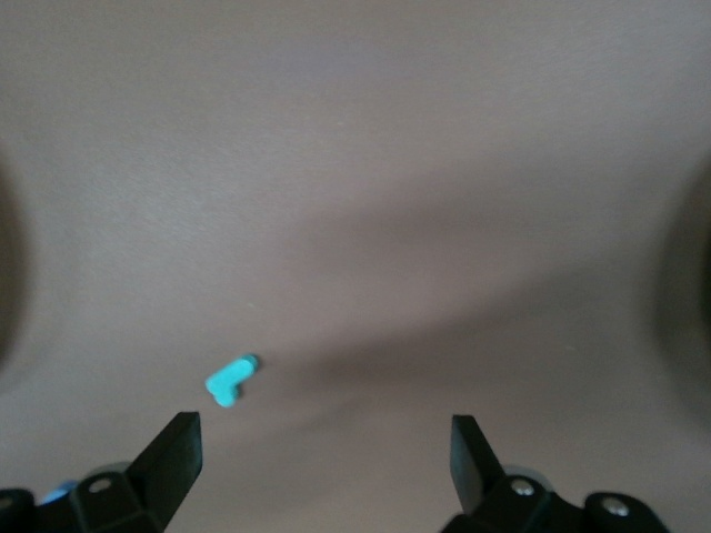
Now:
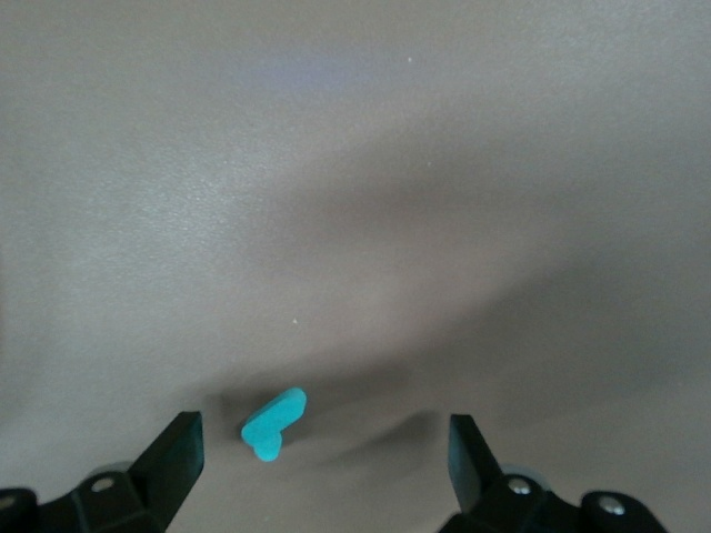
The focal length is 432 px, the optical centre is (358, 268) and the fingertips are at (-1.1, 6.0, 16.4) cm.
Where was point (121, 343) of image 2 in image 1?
[122, 314]
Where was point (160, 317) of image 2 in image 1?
[152, 295]
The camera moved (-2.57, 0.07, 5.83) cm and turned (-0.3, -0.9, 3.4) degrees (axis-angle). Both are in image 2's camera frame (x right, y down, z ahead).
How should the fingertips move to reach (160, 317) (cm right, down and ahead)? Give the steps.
In image 1: (152, 295)
Lens distortion: small, but there's too little parallax to triangulate reliably
Depth ≈ 15.4 cm
Right of the camera = (x - centre x) * depth / focal length = (160 - 358) * 15.4 / 432 = -7.1 cm
Down from the camera = (y - centre y) * depth / focal length = (317 - 268) * 15.4 / 432 = 1.7 cm
From the fingertips = (right, down, depth) - fingertips = (-7.1, 1.7, 15.4) - (-1.1, 6.0, 16.4) = (-6.0, -4.3, -1.0) cm
Between the fingers? no
